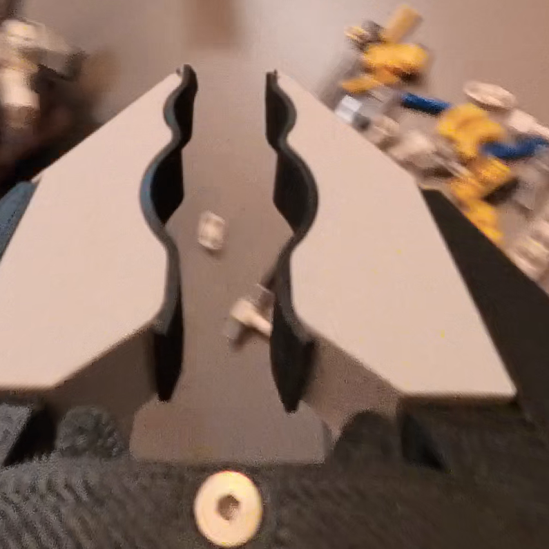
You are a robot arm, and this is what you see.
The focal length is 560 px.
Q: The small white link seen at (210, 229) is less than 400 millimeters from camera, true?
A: Yes
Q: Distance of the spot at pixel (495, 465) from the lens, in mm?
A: 66 millimeters
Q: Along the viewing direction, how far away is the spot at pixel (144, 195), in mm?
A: 90 millimeters
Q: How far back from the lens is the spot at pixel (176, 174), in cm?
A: 11 centimeters
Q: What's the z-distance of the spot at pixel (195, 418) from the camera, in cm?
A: 23 centimeters
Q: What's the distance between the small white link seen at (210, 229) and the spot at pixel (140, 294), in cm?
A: 18 centimeters
